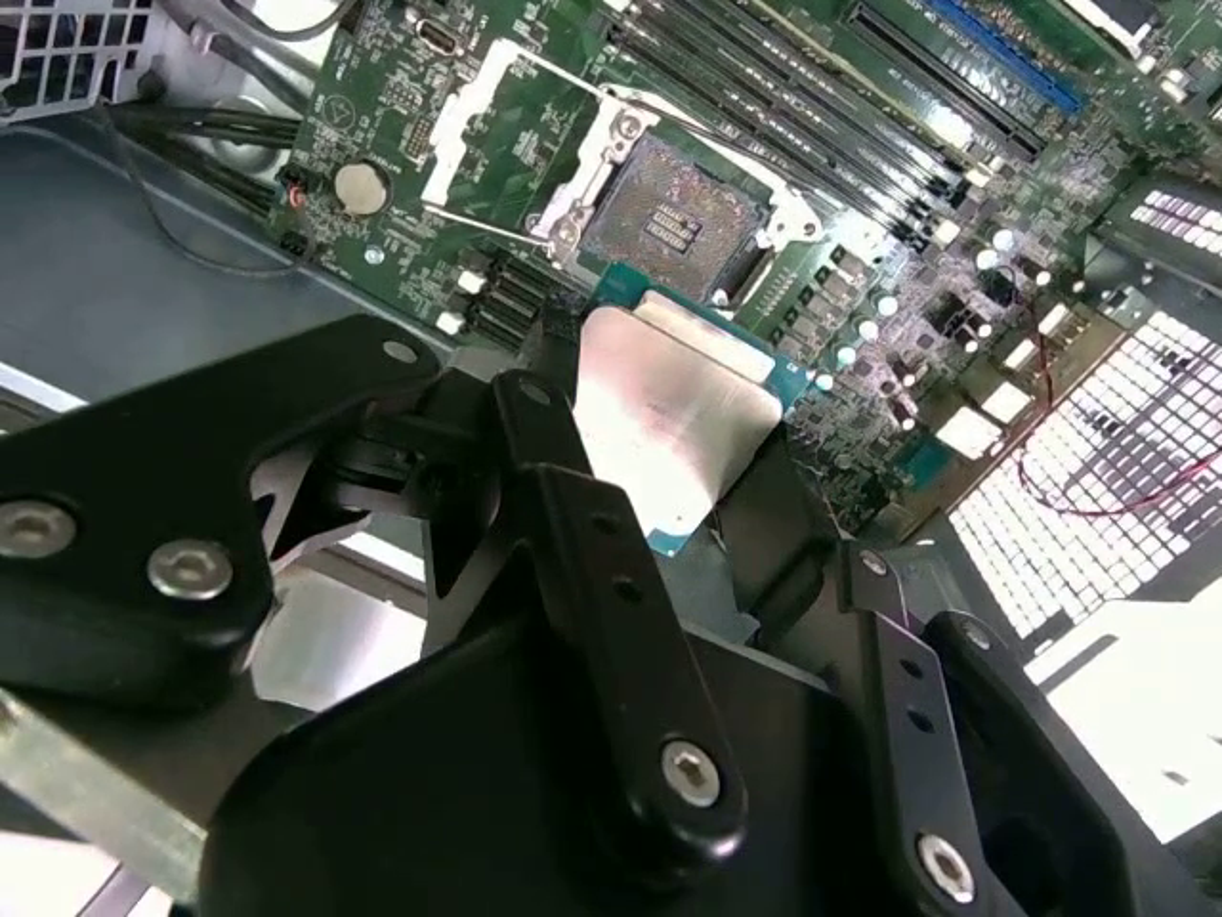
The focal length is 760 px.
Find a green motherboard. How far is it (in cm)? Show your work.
Location: (875, 180)
Endpoints: (323, 265), (1081, 265)
Span in pixels = 1081 − 323 = 758 px
Real span ≈ 31.2 cm
Depth = focal length × real span / span in pixels = 760 × 31.2 / 758 = 31.3 cm
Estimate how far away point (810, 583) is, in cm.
12.2
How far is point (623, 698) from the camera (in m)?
0.065
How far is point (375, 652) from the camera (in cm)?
44.2
